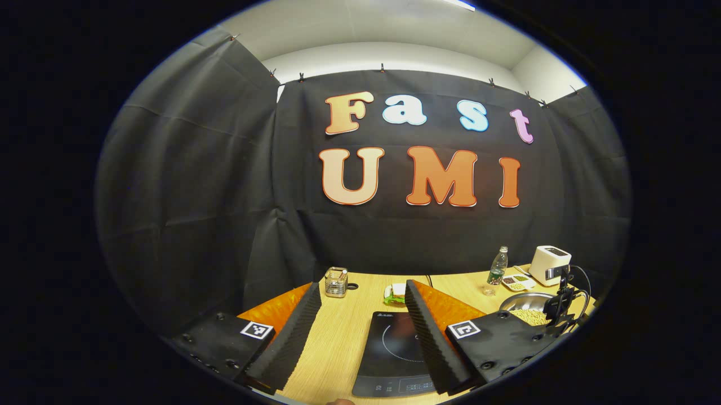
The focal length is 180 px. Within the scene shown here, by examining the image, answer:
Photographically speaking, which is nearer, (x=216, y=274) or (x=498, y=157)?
(x=216, y=274)

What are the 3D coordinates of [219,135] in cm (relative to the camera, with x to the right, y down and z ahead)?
(-56.9, -32.0, 51.4)

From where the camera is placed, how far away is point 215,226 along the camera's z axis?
1.713 feet

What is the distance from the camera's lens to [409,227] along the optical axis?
0.847 metres

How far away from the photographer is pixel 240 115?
23.83 inches

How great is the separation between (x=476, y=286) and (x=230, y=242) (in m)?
1.070

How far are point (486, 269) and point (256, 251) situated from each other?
1.228 metres

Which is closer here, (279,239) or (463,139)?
(463,139)

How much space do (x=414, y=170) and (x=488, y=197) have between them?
44.2cm

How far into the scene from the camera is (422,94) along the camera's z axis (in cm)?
82.0

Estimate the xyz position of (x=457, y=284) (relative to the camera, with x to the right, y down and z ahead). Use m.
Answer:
(0.423, 0.395, 0.631)

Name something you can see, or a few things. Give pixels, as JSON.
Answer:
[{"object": "pot", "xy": [527, 306]}]

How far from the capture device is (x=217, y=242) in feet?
1.707

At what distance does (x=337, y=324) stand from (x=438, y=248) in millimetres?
637

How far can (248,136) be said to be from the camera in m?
0.694

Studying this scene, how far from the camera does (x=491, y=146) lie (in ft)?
2.483

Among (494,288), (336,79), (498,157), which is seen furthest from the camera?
(336,79)

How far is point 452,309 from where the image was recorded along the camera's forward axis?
8.3 cm
